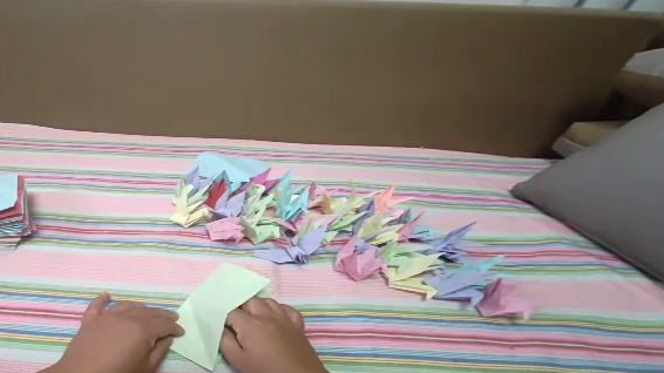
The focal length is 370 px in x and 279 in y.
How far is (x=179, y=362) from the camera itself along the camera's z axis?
317 mm

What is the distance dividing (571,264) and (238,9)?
0.802 metres

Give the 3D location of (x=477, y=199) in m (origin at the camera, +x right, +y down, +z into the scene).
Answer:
(0.226, 0.033, 0.829)

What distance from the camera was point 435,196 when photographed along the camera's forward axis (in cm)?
79.9

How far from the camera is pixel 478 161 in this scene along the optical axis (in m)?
1.057

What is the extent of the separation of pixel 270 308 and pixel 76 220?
1.176 feet

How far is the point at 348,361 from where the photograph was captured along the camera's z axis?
0.387 m

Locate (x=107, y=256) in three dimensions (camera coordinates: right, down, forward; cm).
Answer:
(-25.5, 11.3, 39.6)

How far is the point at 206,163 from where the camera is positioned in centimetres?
67.2

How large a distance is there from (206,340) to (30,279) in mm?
218

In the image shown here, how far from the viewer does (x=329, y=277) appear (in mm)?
502

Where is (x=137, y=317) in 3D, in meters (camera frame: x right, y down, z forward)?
(-0.154, 0.151, 0.284)

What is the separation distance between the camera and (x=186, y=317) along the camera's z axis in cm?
36.0

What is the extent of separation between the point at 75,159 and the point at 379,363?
545 millimetres

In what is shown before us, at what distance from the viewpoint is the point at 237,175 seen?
2.162ft

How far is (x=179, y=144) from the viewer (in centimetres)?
64.4
